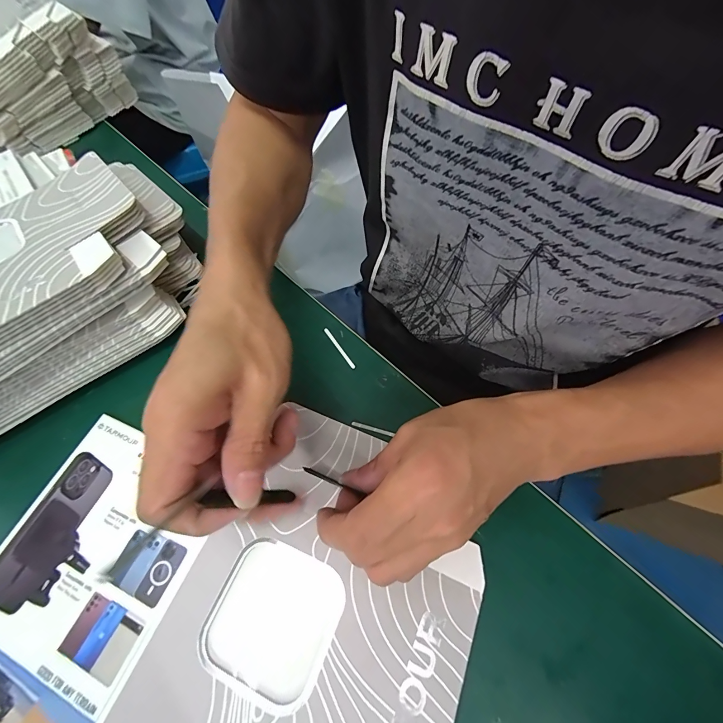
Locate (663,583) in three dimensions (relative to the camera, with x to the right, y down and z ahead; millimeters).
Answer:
(1053, 775, 1219)

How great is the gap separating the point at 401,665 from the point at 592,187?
0.844ft

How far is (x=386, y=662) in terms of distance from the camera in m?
0.19

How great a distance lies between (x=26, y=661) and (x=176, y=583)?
0.08m

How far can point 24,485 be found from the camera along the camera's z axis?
0.24m

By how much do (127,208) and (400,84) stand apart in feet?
0.70

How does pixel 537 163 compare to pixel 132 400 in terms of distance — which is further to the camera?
pixel 132 400

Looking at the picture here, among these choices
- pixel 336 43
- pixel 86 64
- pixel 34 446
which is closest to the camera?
pixel 336 43

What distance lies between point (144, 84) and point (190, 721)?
41.15 inches

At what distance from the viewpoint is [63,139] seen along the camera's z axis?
0.43 meters

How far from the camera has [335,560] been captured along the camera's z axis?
21.2cm

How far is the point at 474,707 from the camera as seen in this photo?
0.584 ft

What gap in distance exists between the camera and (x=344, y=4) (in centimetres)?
19.4

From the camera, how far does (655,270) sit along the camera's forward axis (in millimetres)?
170

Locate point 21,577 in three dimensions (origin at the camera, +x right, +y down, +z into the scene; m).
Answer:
(-0.207, 0.131, 0.213)

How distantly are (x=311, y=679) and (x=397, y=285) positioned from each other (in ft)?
0.94

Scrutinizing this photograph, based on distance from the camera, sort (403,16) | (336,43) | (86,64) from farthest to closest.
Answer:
(86,64) > (336,43) > (403,16)

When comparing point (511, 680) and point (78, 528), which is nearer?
point (511, 680)

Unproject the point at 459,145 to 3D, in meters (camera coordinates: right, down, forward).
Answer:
(0.053, -0.117, 0.190)

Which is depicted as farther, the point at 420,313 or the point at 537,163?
the point at 420,313

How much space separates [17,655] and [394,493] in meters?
0.23

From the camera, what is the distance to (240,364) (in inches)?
6.48

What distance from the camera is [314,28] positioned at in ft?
0.71
